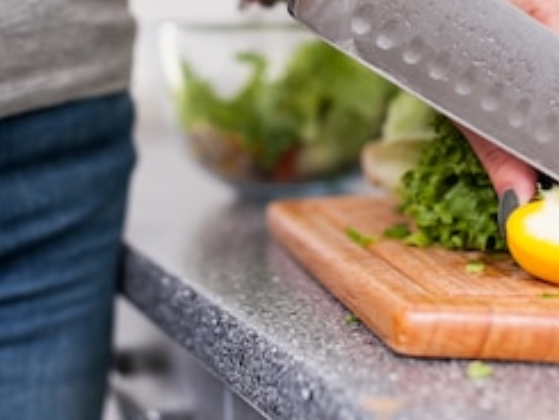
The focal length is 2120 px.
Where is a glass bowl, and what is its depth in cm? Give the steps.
Position in the image: (270, 103)
Edge pixels: (158, 53), (366, 142)
Size in the image = sqrt((366 - 158)^2 + (142 - 53)^2) = 226 px
Real size ≈ 12.9 cm
Depth = focal length * real size / size in the image = 2120 * 12.9 / 226 = 121.0 cm
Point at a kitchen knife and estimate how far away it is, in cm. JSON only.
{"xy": [503, 71], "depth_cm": 79.7}
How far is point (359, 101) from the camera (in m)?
1.190
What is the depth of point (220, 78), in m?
1.269
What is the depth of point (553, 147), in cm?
79.9
